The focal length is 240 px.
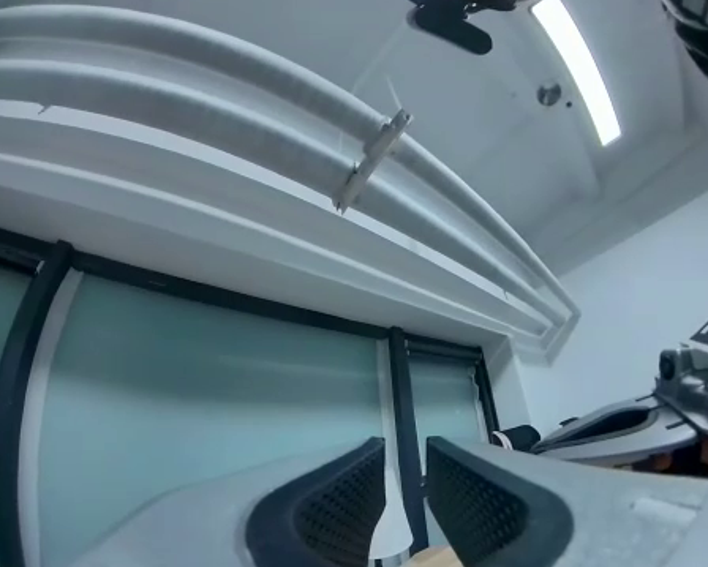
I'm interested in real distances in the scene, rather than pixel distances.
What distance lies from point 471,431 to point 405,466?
2.350 ft

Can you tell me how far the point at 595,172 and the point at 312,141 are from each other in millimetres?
3013

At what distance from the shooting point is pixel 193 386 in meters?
0.82

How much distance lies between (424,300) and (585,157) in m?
2.49

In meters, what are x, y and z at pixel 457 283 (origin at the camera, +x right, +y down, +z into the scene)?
(0.622, -0.012, 1.362)

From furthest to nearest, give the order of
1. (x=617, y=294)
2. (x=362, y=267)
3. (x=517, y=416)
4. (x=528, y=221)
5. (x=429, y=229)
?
(x=528, y=221) > (x=617, y=294) > (x=517, y=416) > (x=362, y=267) > (x=429, y=229)

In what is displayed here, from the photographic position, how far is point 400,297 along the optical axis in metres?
1.14

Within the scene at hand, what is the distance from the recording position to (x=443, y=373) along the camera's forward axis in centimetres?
148.6

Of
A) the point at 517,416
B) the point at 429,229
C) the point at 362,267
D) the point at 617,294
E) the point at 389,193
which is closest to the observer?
the point at 389,193

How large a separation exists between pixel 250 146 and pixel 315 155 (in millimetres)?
210

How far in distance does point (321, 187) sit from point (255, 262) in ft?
1.18

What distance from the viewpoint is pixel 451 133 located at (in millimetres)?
1848

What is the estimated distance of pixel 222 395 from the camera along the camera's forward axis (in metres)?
0.85

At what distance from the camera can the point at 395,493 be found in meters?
0.39

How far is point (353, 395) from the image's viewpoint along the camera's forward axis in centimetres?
110.9

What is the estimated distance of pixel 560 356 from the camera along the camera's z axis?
5.922ft

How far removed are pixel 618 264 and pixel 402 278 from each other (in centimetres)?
237.9

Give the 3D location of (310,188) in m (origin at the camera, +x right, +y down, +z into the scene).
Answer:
(-0.163, -0.345, 0.875)

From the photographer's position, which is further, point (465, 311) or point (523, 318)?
point (523, 318)

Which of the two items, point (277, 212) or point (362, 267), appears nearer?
point (277, 212)

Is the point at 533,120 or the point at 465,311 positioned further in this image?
the point at 533,120

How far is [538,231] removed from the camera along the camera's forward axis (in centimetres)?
248.2

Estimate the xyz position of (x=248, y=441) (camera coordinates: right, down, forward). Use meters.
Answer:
(-0.436, 0.590, 0.797)
